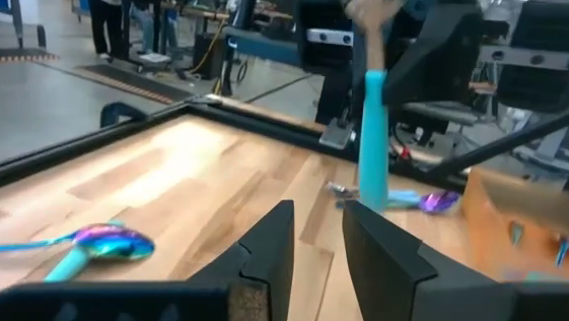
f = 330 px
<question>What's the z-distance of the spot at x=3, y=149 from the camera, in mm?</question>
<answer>Estimated at 1941mm.</answer>
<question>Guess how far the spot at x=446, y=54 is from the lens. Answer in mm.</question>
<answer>The camera is 193mm from the spot at x=446, y=54.</answer>
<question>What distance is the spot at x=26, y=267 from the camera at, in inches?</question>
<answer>The camera is 10.7in from the spot at x=26, y=267.</answer>
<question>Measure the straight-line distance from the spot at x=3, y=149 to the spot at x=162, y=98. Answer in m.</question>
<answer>Close to 1.463m.</answer>
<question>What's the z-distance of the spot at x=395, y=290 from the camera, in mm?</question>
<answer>67mm.</answer>
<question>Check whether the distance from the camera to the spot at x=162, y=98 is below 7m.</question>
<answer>yes</answer>
